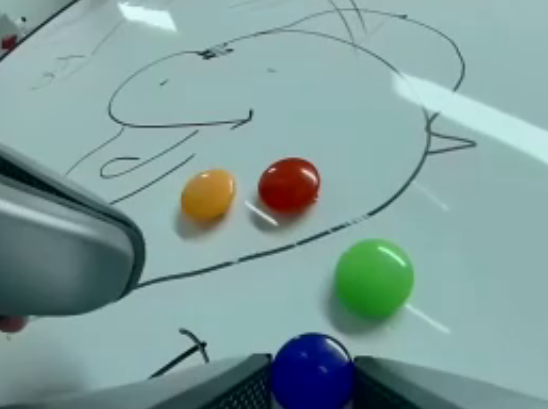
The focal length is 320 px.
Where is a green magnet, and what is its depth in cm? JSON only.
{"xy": [374, 280], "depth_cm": 11.3}
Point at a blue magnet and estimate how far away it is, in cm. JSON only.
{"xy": [312, 373], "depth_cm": 10.3}
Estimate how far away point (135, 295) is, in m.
0.135
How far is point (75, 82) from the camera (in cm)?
27.1
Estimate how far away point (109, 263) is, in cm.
7.2
